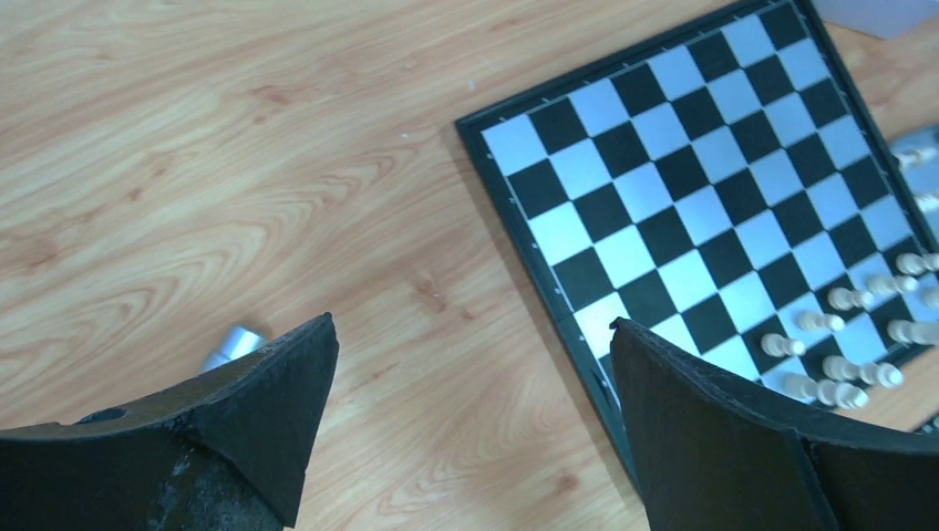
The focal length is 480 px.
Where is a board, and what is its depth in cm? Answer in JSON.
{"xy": [702, 199], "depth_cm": 35.8}
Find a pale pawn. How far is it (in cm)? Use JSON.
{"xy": [777, 345], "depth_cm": 34.3}
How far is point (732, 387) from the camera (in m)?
0.092
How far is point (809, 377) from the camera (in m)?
0.350
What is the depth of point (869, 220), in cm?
37.7
